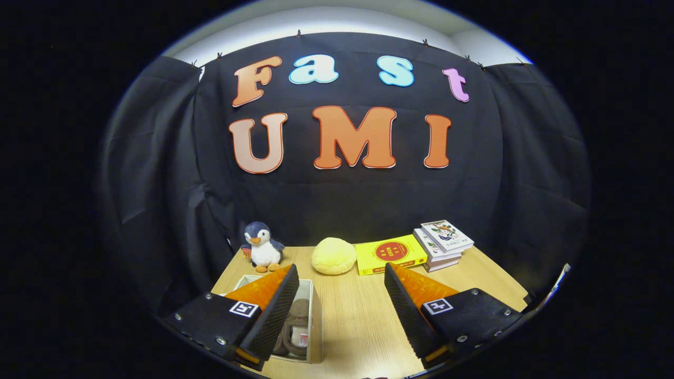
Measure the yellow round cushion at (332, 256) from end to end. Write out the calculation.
True span ≈ 15.9 cm
Edge pixels: (311, 256), (356, 256)
Span in the image = 356 - 311 = 45 px
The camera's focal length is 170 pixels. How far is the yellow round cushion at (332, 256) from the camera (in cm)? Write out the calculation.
Depth = focal length × true span / span in the image = 170 × 15.9 / 45 = 60.1 cm
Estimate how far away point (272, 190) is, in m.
0.802
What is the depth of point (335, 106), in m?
0.668
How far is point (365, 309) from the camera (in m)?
0.417
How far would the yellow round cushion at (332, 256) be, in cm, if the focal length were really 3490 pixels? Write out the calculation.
Depth = focal length × true span / span in the image = 3490 × 15.9 / 45 = 1233.1 cm
